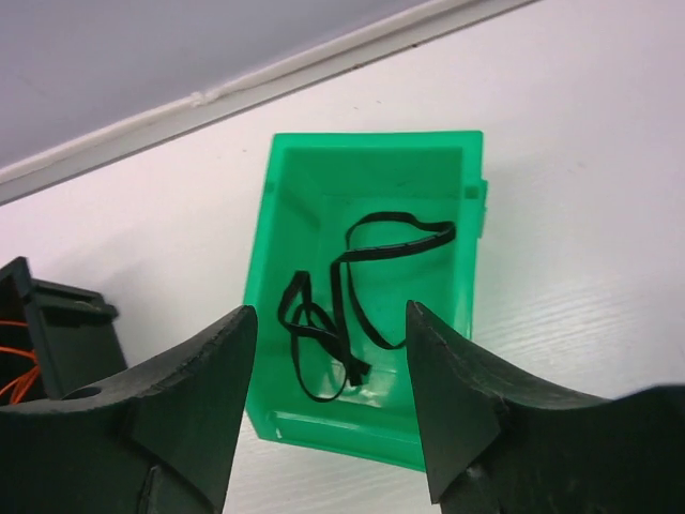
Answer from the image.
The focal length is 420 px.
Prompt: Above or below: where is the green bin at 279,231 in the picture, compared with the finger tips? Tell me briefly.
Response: The green bin at 279,231 appears above the finger tips in the picture.

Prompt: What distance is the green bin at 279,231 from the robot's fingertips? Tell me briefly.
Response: Close to 11.6 centimetres.

